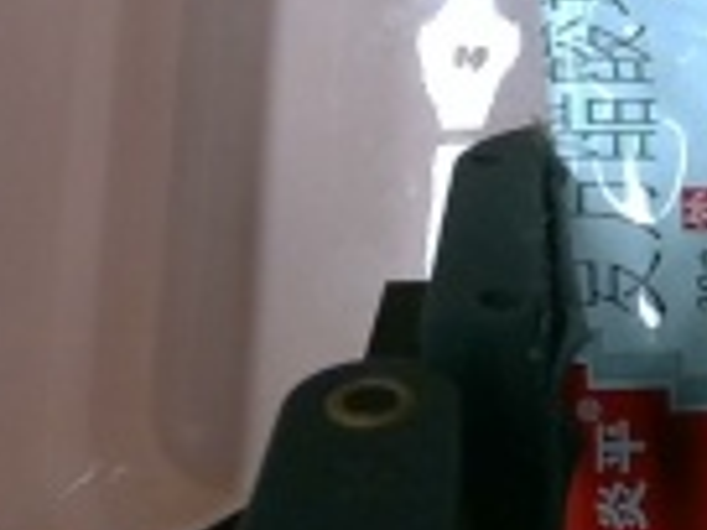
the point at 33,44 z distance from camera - 23.3 centimetres.
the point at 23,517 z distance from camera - 23.5 centimetres.
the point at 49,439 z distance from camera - 24.5 centimetres.
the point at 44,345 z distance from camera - 24.3 centimetres.
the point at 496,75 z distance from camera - 25.1 centimetres.
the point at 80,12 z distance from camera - 24.6 centimetres.
